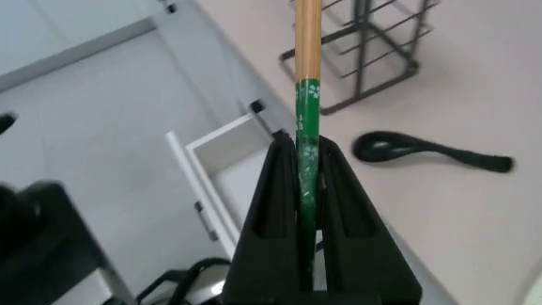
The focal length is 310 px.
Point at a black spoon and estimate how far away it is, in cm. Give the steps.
Position in the image: (380, 145)
Endpoints: (352, 144), (510, 157)
Size in pixels = sqrt((510 - 352)**2 + (157 - 144)**2) = 159 px
Real size ~ 16.1 cm
Depth = focal length * real size / size in pixels = 310 * 16.1 / 159 = 31.4 cm
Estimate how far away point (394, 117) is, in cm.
35.7
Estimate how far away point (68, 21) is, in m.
1.47
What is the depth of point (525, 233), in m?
0.28
